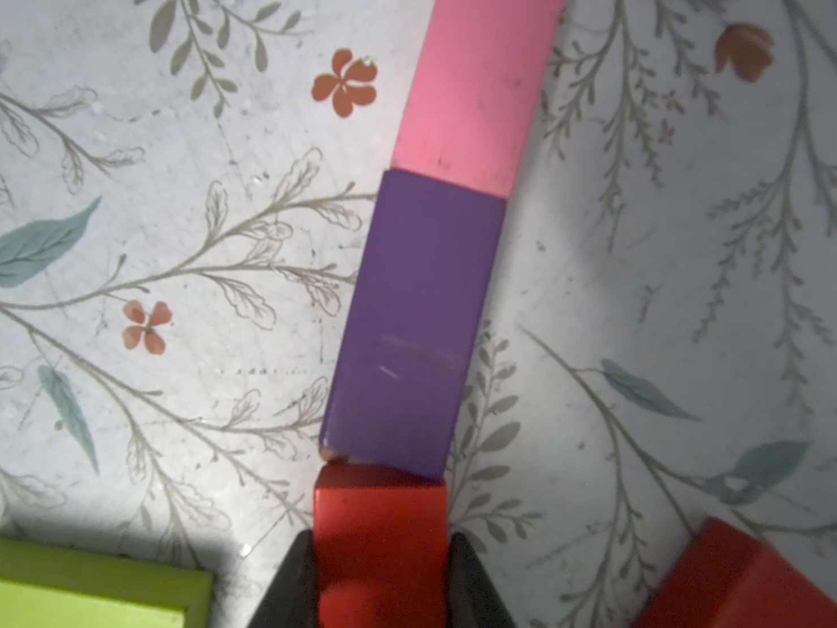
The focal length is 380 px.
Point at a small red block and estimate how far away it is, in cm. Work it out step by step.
Position in the image: (379, 529)
Edge pixels: (314, 548), (446, 549)
Span in the image = √((446 - 314)² + (549 - 548)²) = 132 px
True span ≈ 2.9 cm
Distance from the camera = focal length · true span / span in the image = 380 · 2.9 / 132 = 8.3 cm
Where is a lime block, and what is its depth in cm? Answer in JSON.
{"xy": [47, 619], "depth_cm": 8.3}
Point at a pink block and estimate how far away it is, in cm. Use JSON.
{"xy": [478, 88], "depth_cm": 8.4}
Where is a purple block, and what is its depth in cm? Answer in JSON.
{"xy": [407, 324], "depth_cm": 8.3}
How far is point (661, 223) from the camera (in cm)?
9.8
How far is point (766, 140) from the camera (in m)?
0.098
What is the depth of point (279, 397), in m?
0.098
